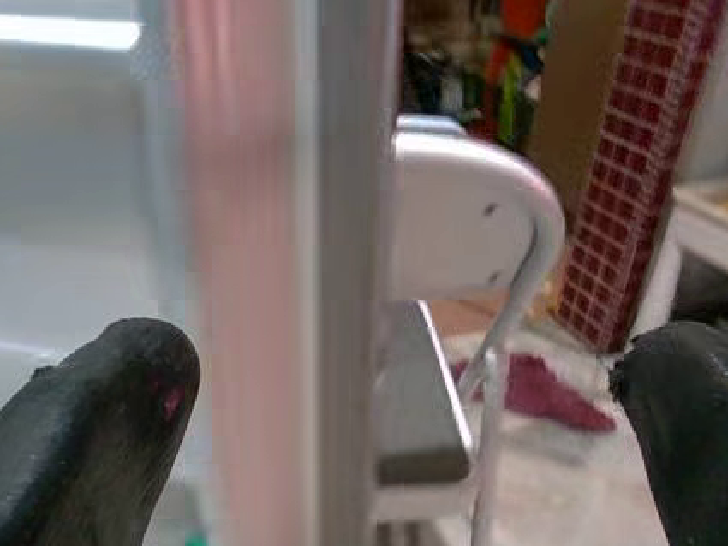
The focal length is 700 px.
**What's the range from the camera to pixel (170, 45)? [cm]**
23.2 cm

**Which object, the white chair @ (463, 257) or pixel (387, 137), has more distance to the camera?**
the white chair @ (463, 257)

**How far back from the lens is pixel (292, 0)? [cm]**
29.2 cm

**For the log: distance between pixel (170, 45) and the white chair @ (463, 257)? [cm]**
39.7 cm

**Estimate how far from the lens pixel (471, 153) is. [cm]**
51.1 cm

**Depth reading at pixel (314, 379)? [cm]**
38.7 cm

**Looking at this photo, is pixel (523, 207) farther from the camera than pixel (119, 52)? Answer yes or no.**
yes

